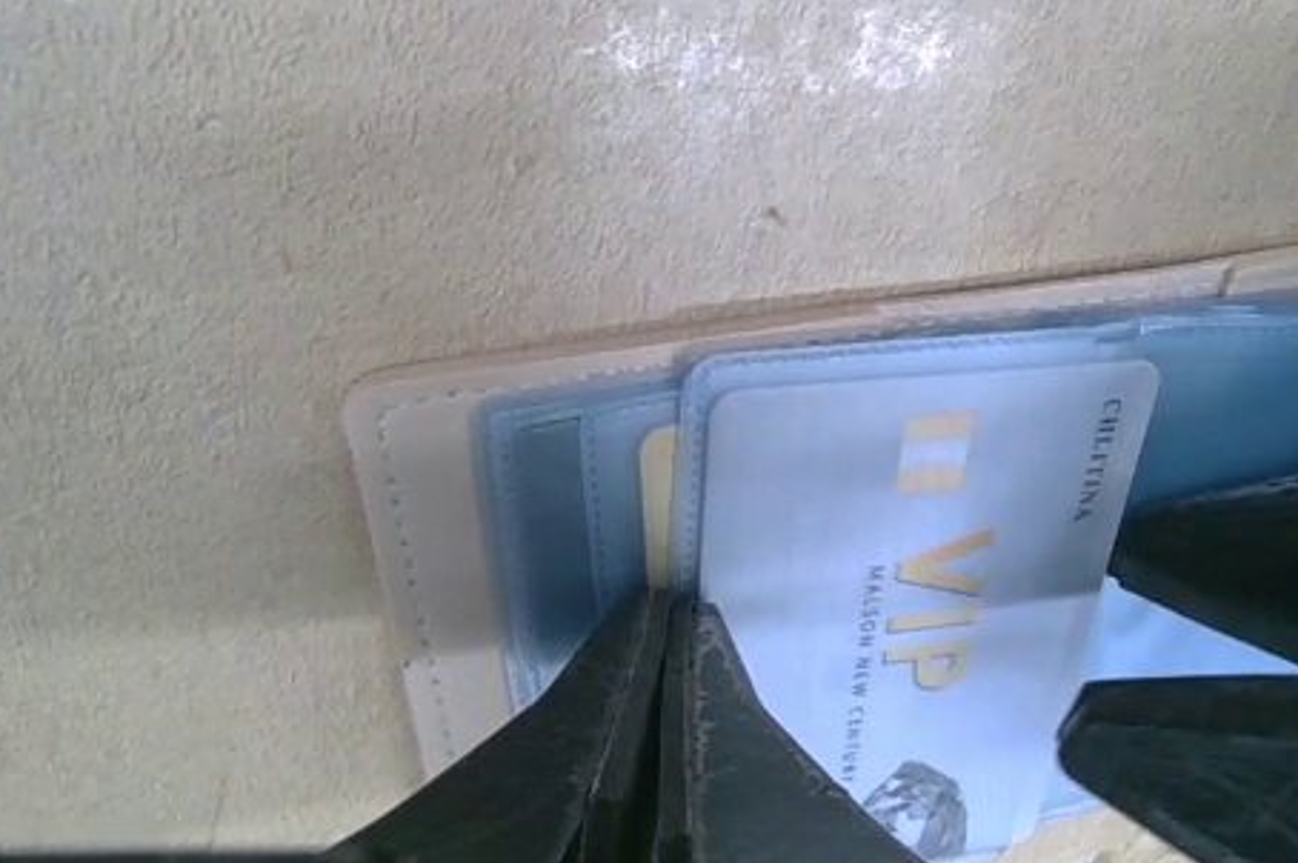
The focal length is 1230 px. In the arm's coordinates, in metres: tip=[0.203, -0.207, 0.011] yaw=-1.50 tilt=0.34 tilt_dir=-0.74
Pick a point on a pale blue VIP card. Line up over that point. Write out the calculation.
Pale blue VIP card: pixel (933, 552)
Where the gripper would land: (655, 581)
Error right in the picture ≈ 0.035 m
Error up in the picture ≈ 0.002 m
Picture right, in the arm's axes = (cos(yaw), sin(yaw)) = (cos(-1.50), sin(-1.50)) = (0.071, -0.997)
Picture up, in the arm's axes = (-sin(yaw), cos(yaw)) = (0.997, 0.071)
Move = error right · picture right + error up · picture up = 0.035 · (0.071, -0.997) + 0.002 · (0.997, 0.071) = (0.004, -0.035) m
Goal = tip + move = (0.203, -0.207) + (0.004, -0.035) = (0.207, -0.242) m
Length of the move = √(0.004² + (-0.035)²) = 0.035 m
Lined up before moving (within 0.02 m)? 0.035 ≥ 0.02, so no
